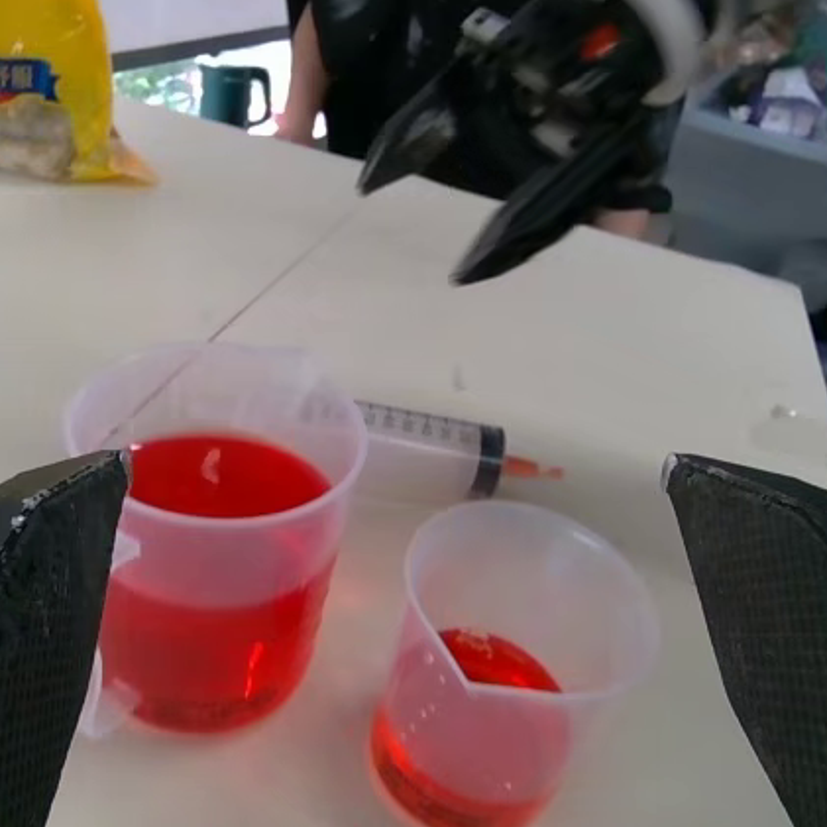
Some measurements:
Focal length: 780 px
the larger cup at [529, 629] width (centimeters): 6
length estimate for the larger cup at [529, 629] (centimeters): 11
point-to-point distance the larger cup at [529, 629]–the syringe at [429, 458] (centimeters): 12
